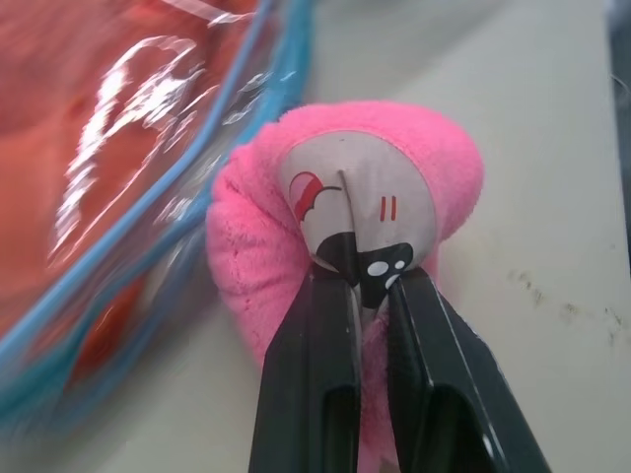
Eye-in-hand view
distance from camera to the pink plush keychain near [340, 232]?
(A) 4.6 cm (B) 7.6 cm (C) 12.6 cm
B
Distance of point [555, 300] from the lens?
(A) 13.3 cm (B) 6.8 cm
A
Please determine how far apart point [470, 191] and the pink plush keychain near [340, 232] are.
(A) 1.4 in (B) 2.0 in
A
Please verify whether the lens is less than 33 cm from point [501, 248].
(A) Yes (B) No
A
